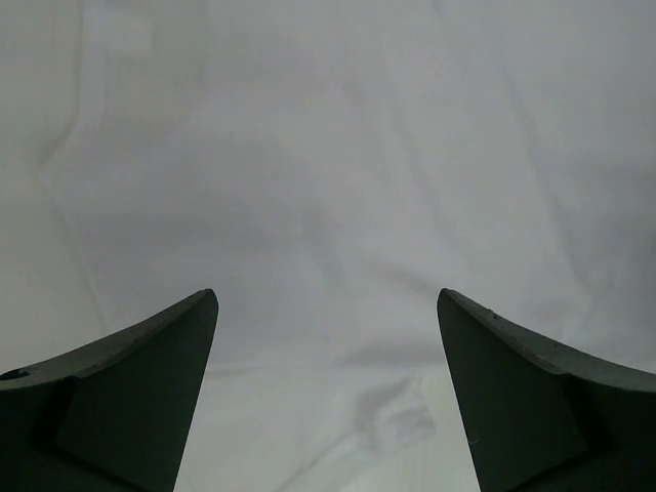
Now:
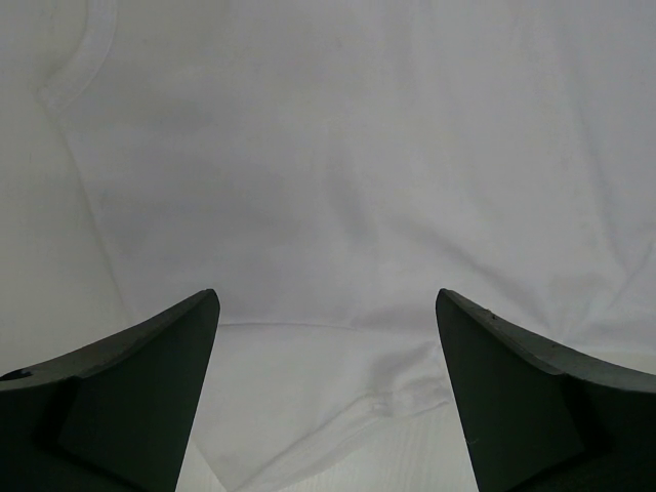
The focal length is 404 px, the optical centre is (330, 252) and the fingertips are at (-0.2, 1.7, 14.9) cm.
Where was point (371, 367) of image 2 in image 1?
[355, 403]
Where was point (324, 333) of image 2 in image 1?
[307, 374]
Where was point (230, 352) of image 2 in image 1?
[215, 400]
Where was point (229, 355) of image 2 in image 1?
[214, 403]
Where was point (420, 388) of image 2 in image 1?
[403, 421]
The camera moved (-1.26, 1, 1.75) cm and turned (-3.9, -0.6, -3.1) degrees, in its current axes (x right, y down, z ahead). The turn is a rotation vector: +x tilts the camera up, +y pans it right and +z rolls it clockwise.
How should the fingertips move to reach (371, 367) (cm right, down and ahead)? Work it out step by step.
Same point in image 1: (355, 403)
Lens distortion: small
With the camera's turn undone = (355, 403) rotated by (3.9, 0.6, 3.1) degrees = (351, 374)
Disparity in x = 351 - 371 = -20 px
Pixels from centre = 351 - 330 = 21 px
Depth = (focal length × move right - pixels from centre × move ahead) / disparity = (404 × (-1.26) - 21 × 1.75) / (-20) = (-509.04 - 36.75) / (-20) = -545.79 / (-20) = 27.3 cm
Right of the camera = (x - centre x) × depth / focal length = (371 - 330) × 27.3 / 404 = 2.8 cm
Down from the camera = (y - centre y) × depth / focal length = (367 - 252) × 27.3 / 404 = 7.8 cm
From the fingertips = (right, down, depth) - fingertips = (2.8, 7.8, 27.3) - (-0.2, 1.7, 14.9) = (3.0, 6.1, 12.4) cm
Is that point where the fingertips would close? no
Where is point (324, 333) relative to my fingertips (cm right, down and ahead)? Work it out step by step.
Same point in image 1: (307, 374)
Lens distortion: small
With the camera's turn undone = (307, 374) rotated by (3.9, 0.6, 3.1) degrees = (306, 343)
Disparity in x = 306 - 324 = -18 px
Pixels from centre = 306 - 330 = -24 px
Depth = (focal length × move right - pixels from centre × move ahead) / disparity = (404 × (-1.26) - (-24) × 1.75) / (-18) = (-509.04 - (-42)) / (-18) = -467.04 / (-18) = 25.9 cm
Right of the camera = (x - centre x) × depth / focal length = (324 - 330) × 25.9 / 404 = -0.4 cm
Down from the camera = (y - centre y) × depth / focal length = (333 - 252) × 25.9 / 404 = 5.2 cm
From the fingertips = (right, down, depth) - fingertips = (-0.4, 5.2, 25.9) - (-0.2, 1.7, 14.9) = (-0.2, 3.5, 11.0) cm
Is that point where the fingertips would close? no
